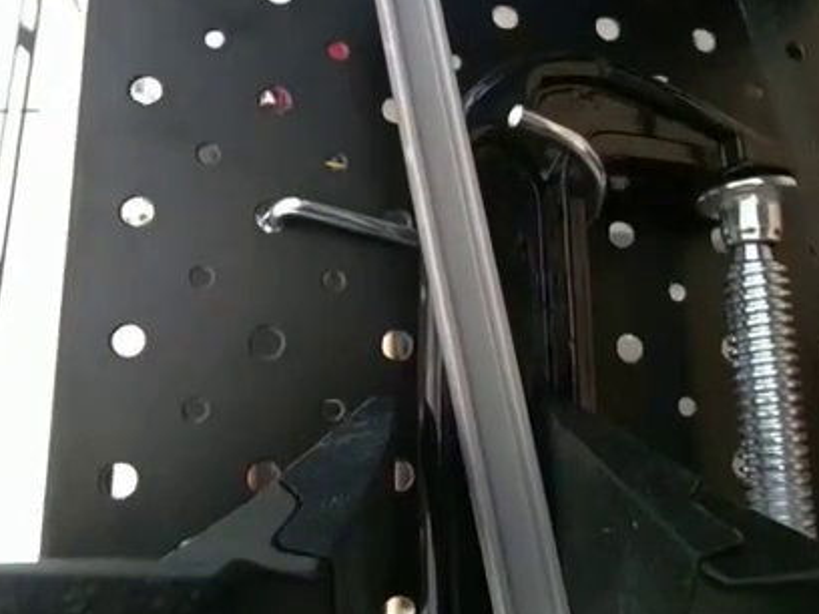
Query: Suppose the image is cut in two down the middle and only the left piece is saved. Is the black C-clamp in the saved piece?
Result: no
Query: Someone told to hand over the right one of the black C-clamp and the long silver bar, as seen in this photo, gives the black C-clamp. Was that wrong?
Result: no
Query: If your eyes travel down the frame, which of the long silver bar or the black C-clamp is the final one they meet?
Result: the long silver bar
